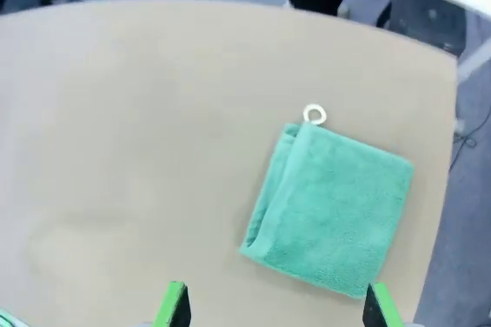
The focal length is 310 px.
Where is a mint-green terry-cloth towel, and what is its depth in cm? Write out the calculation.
Location: (327, 213)
Opposite edges: (301, 279), (353, 140)
Size in pixels = √((353 − 301)² + (279 − 140)²) = 148 px
Actual size ≈ 18.2 cm
Distance = focal length × actual size ÷ size in pixels = 310 × 18.2 ÷ 148 = 38.1 cm
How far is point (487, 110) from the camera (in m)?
1.27
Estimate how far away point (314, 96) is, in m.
0.40
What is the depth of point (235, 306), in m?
0.39
